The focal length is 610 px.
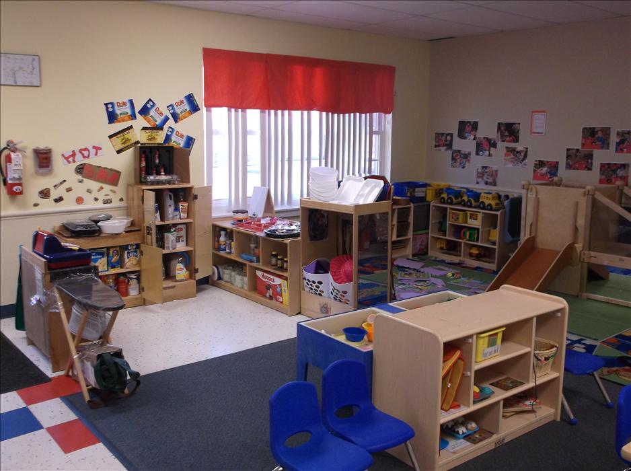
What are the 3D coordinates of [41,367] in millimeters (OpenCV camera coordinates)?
(-1995, 962, 4445)

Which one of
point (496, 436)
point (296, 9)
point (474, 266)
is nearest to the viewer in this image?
point (496, 436)

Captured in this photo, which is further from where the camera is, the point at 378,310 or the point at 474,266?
the point at 474,266

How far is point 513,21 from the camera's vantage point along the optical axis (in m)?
6.88

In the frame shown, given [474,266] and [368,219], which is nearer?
[368,219]

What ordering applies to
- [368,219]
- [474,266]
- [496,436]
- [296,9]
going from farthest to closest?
[474,266]
[296,9]
[368,219]
[496,436]

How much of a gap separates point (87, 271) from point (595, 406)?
359 centimetres

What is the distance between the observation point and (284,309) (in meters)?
5.70

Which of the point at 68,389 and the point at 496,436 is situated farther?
the point at 68,389

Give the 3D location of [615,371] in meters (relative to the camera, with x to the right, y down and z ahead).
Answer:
(2.17, 0.99, 4.42)

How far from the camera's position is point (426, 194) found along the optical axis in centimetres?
811

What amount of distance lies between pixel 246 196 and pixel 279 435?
4550 millimetres

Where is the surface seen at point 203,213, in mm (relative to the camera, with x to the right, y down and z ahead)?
(-1166, -228, 6359)

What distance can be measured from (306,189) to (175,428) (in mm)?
4305

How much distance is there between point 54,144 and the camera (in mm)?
5504

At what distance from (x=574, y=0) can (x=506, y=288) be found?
3.43 metres

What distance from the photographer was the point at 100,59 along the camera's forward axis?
5.68m

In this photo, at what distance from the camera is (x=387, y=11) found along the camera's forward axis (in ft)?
20.8

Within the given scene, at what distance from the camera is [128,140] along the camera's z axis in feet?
19.5

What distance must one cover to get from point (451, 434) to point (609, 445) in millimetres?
931

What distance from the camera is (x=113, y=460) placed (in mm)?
3260

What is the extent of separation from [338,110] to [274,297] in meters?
2.86

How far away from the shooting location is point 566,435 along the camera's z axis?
3.55 meters
